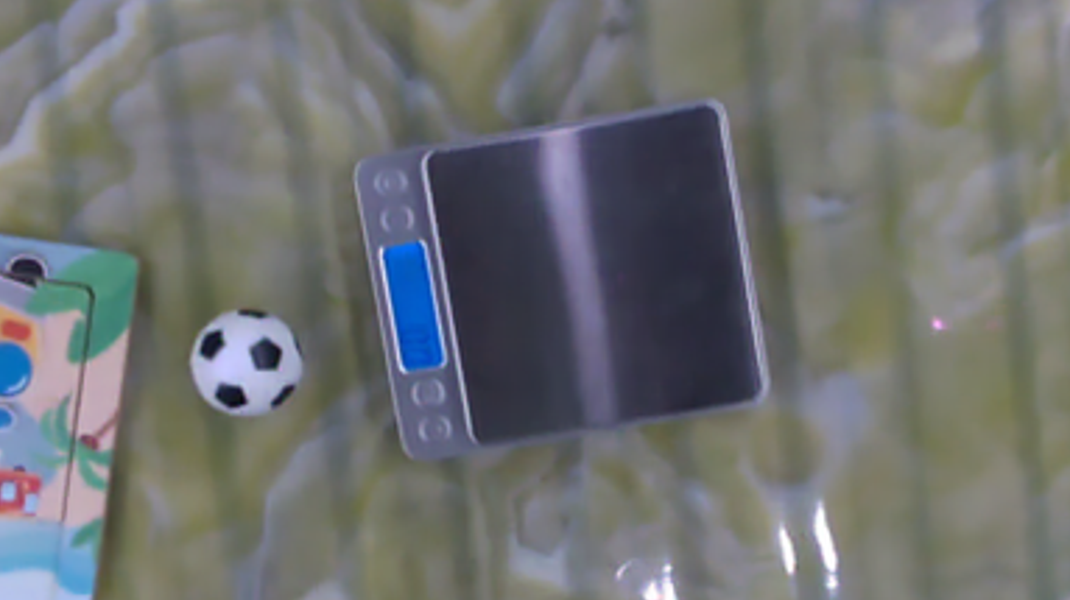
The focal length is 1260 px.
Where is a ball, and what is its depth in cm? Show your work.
Position in the image: (244, 353)
Edge pixels: (191, 362), (303, 362)
Size in pixels = 303 - 191 = 112 px
Actual size ≈ 3.5 cm
Distance from the camera = focal length × actual size / size in pixels = 1260 × 3.5 / 112 = 39.4 cm
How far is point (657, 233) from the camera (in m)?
0.416
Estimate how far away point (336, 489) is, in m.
0.440
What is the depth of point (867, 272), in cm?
43.1
